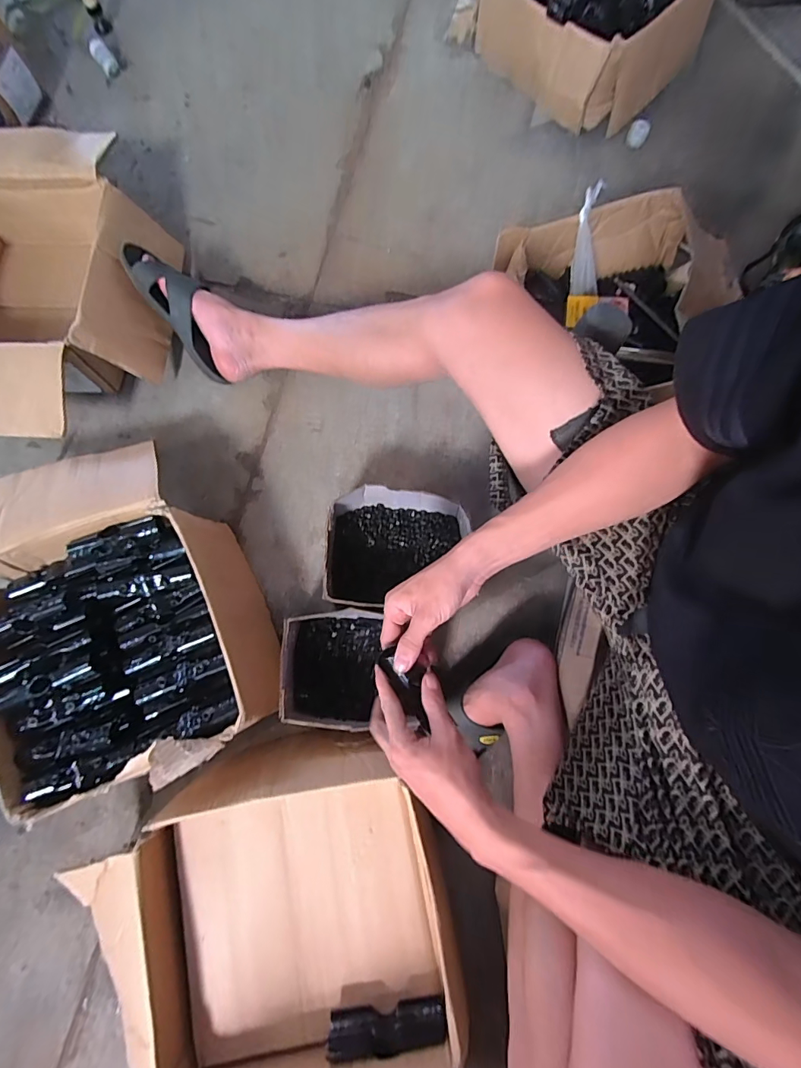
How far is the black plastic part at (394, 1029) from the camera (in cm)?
50.2
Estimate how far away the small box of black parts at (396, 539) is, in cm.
66.4
